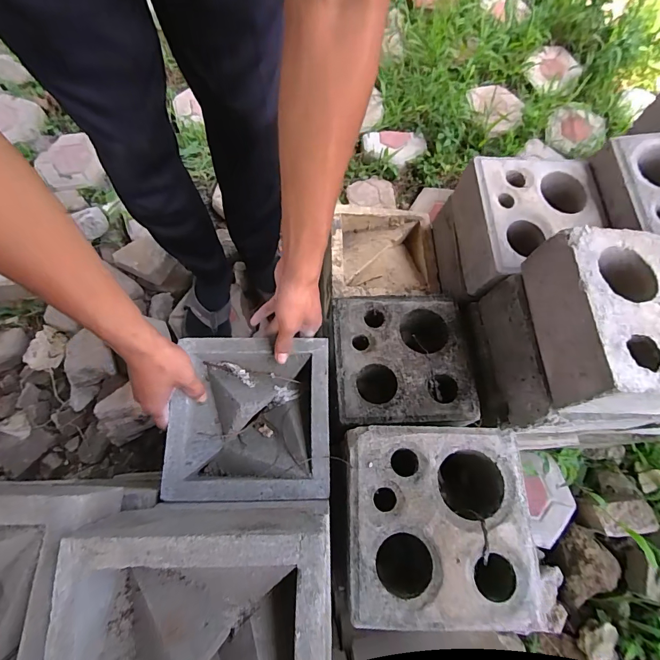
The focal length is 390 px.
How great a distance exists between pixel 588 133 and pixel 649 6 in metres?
0.653

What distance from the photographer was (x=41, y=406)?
92.3 cm

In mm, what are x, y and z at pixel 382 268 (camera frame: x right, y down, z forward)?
(98, -114, 717)

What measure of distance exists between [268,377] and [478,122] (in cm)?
113.1

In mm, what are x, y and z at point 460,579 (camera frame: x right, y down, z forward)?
(136, 260, 404)

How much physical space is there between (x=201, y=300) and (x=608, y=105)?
1401mm

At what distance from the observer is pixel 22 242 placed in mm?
293

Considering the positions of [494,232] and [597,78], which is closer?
[494,232]

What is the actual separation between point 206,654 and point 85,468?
75.1cm

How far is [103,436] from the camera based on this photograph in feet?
2.926

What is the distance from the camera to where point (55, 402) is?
0.937 meters

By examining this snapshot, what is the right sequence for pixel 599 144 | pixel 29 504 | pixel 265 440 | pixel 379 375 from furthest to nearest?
pixel 599 144 > pixel 379 375 > pixel 265 440 > pixel 29 504

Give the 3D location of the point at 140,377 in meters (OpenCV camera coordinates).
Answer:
(-0.211, 0.053, 0.431)

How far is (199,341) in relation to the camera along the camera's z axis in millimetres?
512

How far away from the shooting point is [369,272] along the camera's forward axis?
0.717 meters

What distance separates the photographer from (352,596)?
0.395 metres

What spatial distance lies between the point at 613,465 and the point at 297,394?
0.878 m

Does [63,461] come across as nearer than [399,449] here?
No

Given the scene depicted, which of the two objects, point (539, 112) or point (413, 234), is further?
point (539, 112)

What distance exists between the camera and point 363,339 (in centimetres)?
58.2

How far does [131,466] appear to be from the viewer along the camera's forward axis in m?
0.873

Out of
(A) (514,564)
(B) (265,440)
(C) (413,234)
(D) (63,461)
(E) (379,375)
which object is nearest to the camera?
(A) (514,564)

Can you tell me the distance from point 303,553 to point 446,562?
0.656ft
